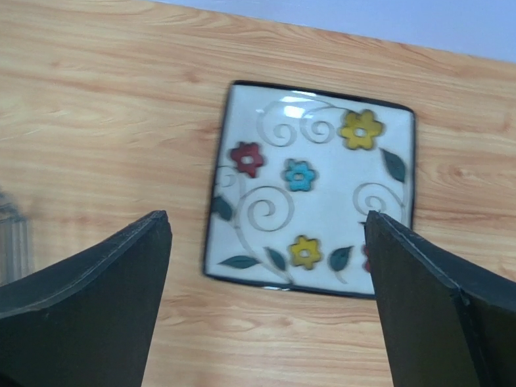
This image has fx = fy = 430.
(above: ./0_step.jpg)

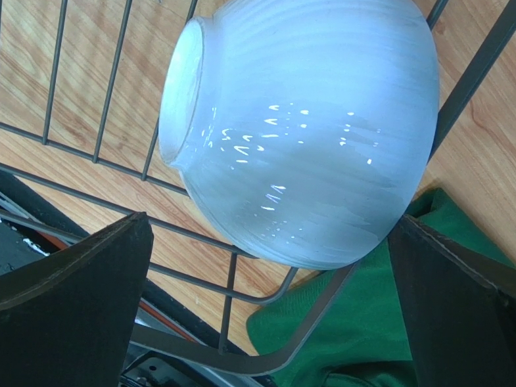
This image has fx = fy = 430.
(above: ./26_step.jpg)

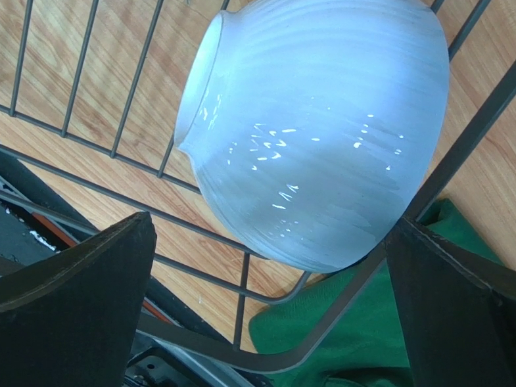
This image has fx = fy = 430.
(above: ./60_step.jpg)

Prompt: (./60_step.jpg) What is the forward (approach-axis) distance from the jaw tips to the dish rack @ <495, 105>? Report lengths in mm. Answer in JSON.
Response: {"answer_mm": 19}

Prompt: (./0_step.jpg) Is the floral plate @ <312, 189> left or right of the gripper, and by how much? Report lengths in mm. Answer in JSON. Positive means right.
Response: {"right_mm": 47}

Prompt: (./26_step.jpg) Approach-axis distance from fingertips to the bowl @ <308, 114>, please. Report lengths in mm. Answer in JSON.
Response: {"answer_mm": 8}

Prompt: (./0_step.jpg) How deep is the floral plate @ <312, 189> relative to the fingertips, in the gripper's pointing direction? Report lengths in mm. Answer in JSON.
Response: {"answer_mm": 190}

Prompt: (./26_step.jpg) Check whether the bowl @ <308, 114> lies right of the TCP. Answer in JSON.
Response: {"answer": true}

